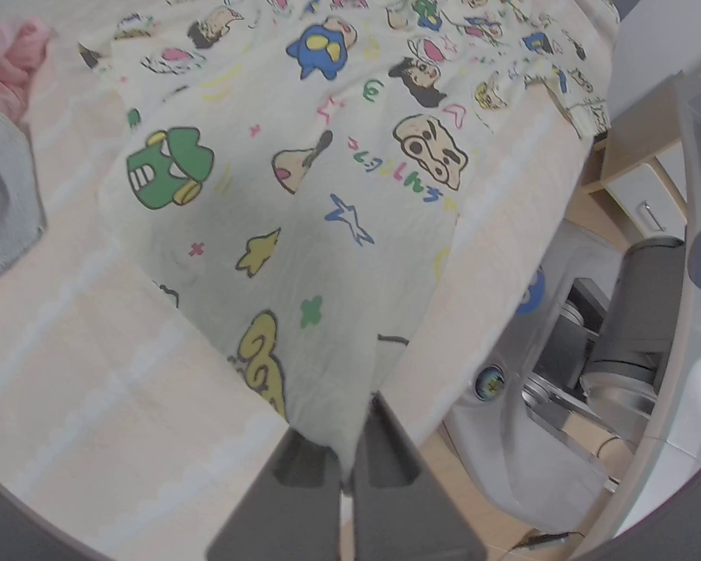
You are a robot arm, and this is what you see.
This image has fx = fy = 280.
How far is the surface at <491, 169> from me, looking through this camera?
[A] 390 mm
[B] 195 mm
[C] 49 mm
[D] 97 mm
B
Estimate the real-world distance between the surface at <491, 169> and the surface at <442, 37>.
[A] 98 mm
[B] 159 mm
B
Say how much deeper the surface at <442, 37> sits than the surface at <105, 127>.
[A] 27 mm
[B] 57 mm
[C] 121 mm
B
Find the depth of the surface at <454, 97>.
[A] 89 mm
[B] 184 mm
B
Checking: how far is the surface at <453, 131> from my camera right now?
[A] 808 mm
[B] 381 mm
[C] 180 mm
[D] 85 mm
C
Along the viewing direction, how far away is the surface at <200, 20>?
[A] 77 mm
[B] 169 mm
[C] 370 mm
B
How far from the camera would you say the surface at <137, 38> is?
[A] 68 mm
[B] 156 mm
[C] 103 mm
B
